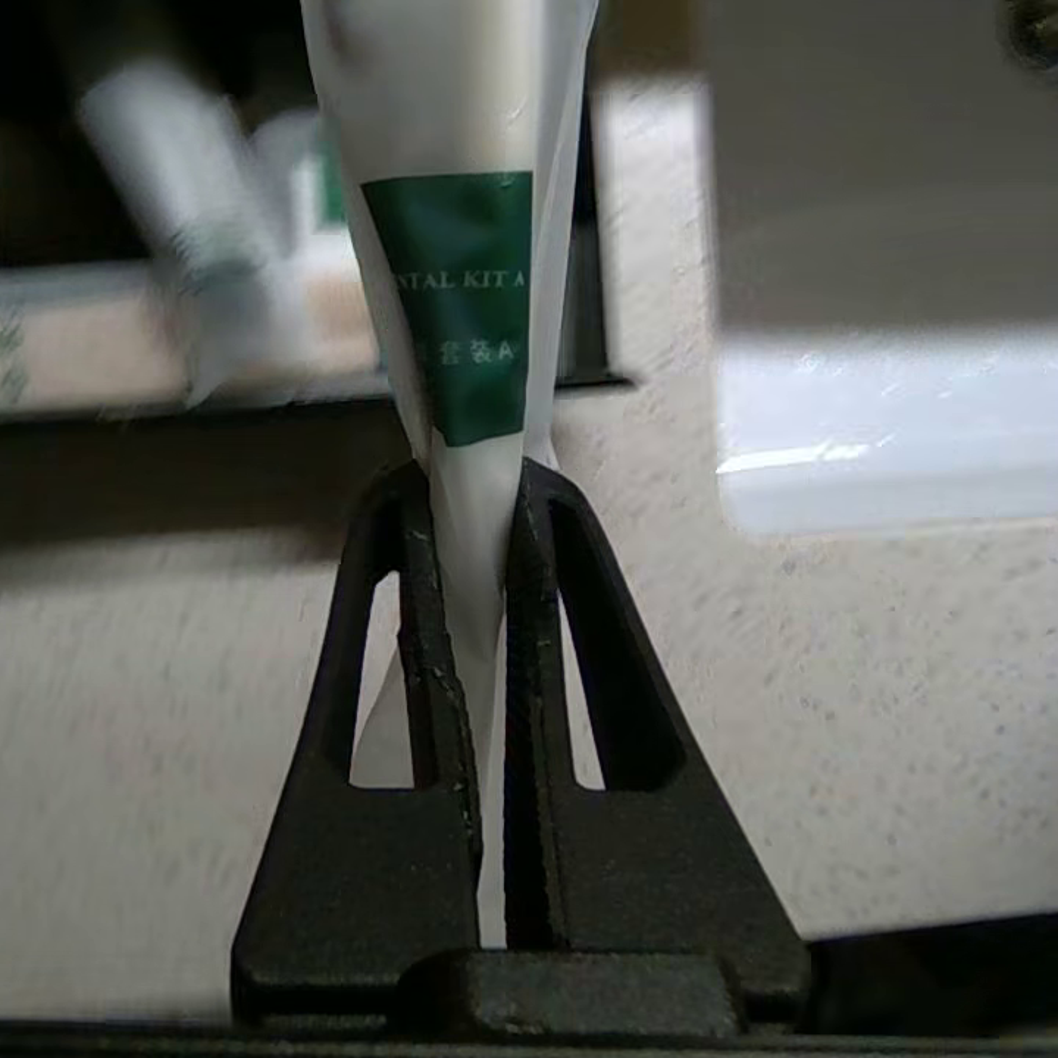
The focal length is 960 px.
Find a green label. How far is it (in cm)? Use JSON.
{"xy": [450, 218], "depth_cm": 10.3}
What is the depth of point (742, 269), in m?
0.326
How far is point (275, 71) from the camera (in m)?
0.262
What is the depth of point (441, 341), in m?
0.110
